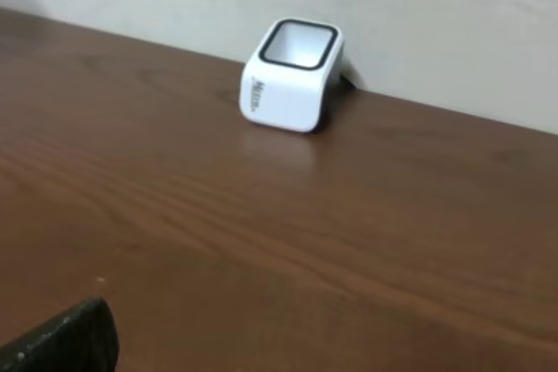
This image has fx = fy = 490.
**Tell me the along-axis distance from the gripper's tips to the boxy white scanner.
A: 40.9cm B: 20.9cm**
A: 40.9cm

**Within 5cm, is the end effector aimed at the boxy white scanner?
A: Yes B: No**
B: No

